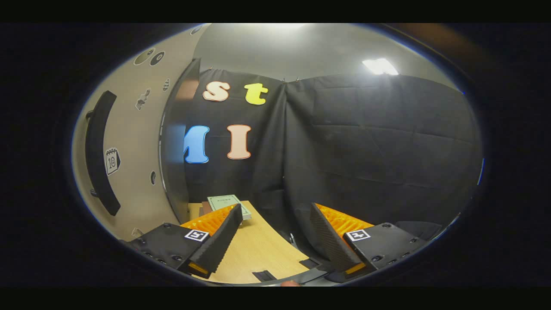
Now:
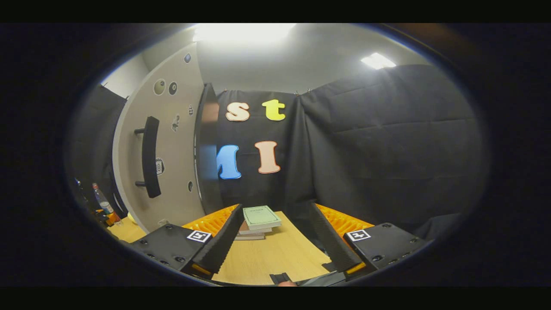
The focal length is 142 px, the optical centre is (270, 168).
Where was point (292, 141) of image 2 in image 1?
[267, 128]
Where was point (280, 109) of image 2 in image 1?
[261, 93]
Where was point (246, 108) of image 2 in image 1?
[226, 89]
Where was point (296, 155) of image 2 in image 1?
[269, 143]
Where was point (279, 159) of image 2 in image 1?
[251, 146]
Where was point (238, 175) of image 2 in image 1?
[205, 159]
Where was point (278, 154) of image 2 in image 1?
[251, 140]
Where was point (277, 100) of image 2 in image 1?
[262, 84]
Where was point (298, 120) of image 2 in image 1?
[278, 107]
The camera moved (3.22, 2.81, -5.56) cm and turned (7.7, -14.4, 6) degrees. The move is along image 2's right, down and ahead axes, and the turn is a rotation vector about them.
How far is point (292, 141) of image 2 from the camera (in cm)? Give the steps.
Match in image 1: (267, 128)
Lens distortion: too large to triangulate
Depth by eye: about 100.9 cm
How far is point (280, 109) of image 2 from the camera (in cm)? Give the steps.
Match in image 1: (261, 93)
Lens distortion: too large to triangulate
Depth by eye: about 102.4 cm
